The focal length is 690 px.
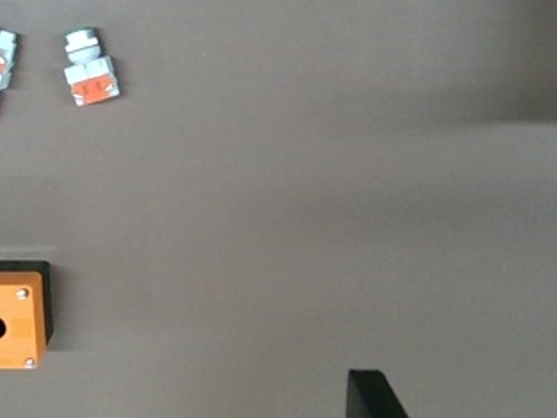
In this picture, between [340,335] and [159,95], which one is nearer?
[159,95]

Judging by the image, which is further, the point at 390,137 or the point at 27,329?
the point at 390,137

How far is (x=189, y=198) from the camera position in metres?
0.626

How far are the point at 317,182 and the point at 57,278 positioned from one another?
0.846ft

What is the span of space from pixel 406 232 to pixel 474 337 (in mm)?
124

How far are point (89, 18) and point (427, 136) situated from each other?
1.036ft

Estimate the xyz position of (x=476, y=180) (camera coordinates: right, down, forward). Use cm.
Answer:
(17.5, -2.7, 64.6)

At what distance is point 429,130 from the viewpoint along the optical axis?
63.0 cm

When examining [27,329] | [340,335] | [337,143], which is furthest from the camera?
[340,335]

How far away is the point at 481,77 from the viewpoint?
2.036 ft

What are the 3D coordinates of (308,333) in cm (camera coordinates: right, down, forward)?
(2.7, 11.6, 67.3)

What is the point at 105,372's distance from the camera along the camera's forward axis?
667 millimetres

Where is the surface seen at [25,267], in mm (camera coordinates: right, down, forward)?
(-235, 55, 624)

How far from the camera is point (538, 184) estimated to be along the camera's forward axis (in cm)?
65.2

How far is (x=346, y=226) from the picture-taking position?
0.647 meters

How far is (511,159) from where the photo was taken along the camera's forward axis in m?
0.644

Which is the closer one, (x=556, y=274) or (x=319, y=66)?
(x=319, y=66)

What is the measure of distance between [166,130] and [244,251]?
13.4 cm

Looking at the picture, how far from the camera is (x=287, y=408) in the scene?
69.4cm

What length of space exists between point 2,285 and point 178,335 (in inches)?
6.90

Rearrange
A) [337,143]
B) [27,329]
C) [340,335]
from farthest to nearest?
[340,335], [337,143], [27,329]

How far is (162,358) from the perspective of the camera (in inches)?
26.28

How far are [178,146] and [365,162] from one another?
0.168 m
